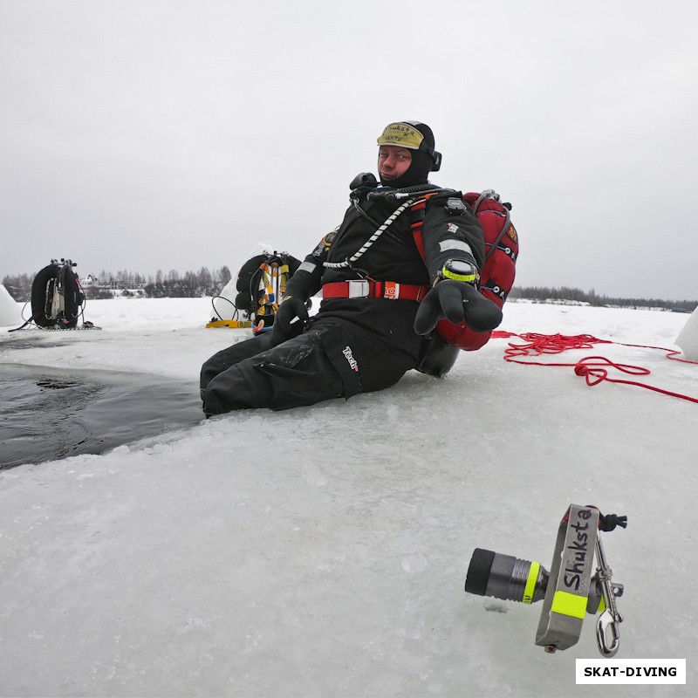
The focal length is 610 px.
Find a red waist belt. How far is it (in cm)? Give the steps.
Pixel: (374, 290)
Endpoints: (322, 289), (430, 290)
Span in pixels = √((430 - 322)² + (290 - 289)²) = 108 px
Real span ≈ 31.8 cm
Depth = focal length × real span / span in pixels = 610 × 31.8 / 108 = 179.6 cm
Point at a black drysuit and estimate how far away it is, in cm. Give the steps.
Pixel: (345, 323)
Endpoints: (208, 414), (468, 208)
Span in pixels = √((468 - 208)² + (414 - 208)²) = 332 px
Real span ≈ 93.9 cm
Depth = focal length × real span / span in pixels = 610 × 93.9 / 332 = 172.5 cm
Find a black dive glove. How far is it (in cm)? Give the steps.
Pixel: (456, 308)
Endpoints: (420, 306), (501, 311)
Span in pixels = √((501 - 420)² + (311 - 306)²) = 81 px
Real span ≈ 18.1 cm
Depth = focal length × real span / span in pixels = 610 × 18.1 / 81 = 136.3 cm
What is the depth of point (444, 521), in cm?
107.9
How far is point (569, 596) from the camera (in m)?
0.810
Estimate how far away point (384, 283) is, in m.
1.792
